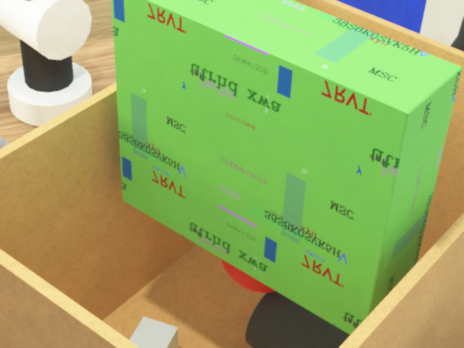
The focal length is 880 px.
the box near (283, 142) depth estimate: 51.0 cm
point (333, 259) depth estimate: 53.0 cm
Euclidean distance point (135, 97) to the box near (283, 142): 12.0 cm
